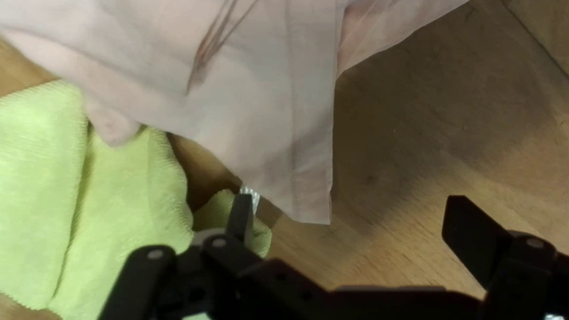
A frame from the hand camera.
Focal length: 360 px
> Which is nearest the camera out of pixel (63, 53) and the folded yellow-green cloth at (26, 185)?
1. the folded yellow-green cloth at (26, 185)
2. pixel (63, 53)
2
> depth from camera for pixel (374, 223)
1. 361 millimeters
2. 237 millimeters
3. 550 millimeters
2
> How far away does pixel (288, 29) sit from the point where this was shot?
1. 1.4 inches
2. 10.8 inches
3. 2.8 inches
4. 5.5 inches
4
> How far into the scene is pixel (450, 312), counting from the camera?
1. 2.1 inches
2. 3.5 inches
2
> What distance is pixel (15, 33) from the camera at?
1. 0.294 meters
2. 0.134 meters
2
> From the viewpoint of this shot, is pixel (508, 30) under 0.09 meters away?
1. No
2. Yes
1
